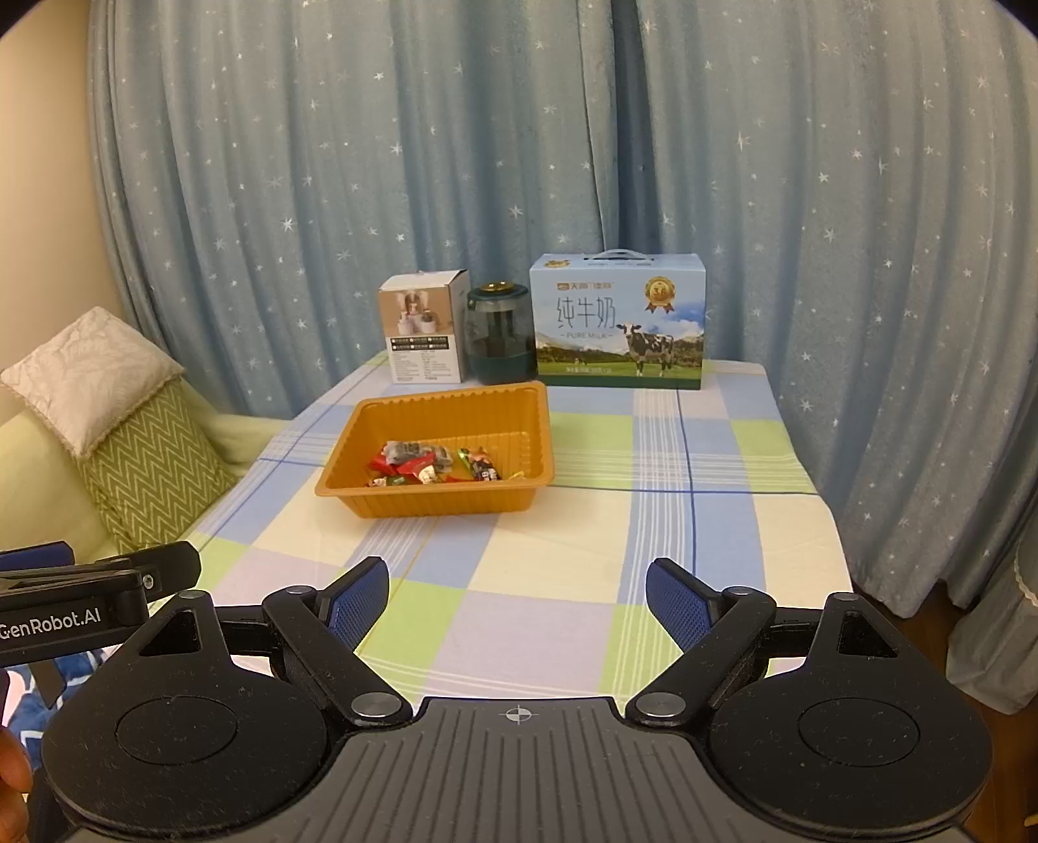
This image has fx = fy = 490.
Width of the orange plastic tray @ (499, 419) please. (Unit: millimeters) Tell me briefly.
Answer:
The real width of the orange plastic tray @ (499, 419) is roughly 275mm.
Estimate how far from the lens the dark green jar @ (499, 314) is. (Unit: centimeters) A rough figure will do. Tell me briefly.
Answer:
The dark green jar @ (499, 314) lies at roughly 78cm from the camera.
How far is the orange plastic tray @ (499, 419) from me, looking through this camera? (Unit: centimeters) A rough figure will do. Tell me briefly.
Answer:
The distance between the lens and the orange plastic tray @ (499, 419) is 69cm.
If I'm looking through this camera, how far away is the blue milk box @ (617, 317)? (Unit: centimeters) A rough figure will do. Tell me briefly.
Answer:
The blue milk box @ (617, 317) lies at roughly 74cm from the camera.
